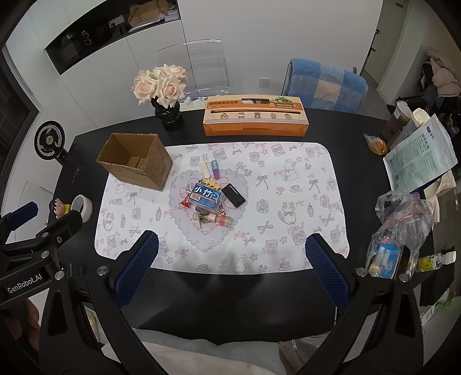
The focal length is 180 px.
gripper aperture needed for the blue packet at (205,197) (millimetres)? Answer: ~55 millimetres
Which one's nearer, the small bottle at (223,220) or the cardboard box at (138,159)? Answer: The small bottle
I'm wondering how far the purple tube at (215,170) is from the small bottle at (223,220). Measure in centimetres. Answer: ~15.1 centimetres
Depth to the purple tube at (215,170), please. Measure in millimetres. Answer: ~512 millimetres
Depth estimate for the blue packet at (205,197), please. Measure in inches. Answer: ~17.7 inches
